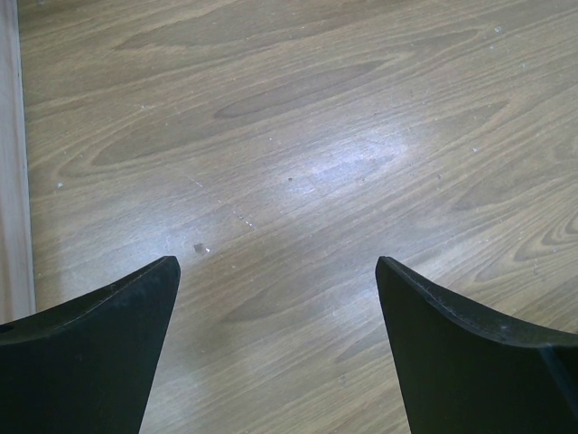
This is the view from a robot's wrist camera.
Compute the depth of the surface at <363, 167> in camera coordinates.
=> 29.8 centimetres
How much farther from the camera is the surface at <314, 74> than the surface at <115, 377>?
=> 19.8 centimetres
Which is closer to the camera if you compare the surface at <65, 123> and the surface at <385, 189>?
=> the surface at <65, 123>
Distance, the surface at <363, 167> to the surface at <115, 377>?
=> 24.5 centimetres
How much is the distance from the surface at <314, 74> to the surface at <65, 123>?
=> 19.5 centimetres
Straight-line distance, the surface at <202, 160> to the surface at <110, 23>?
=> 12.5 centimetres
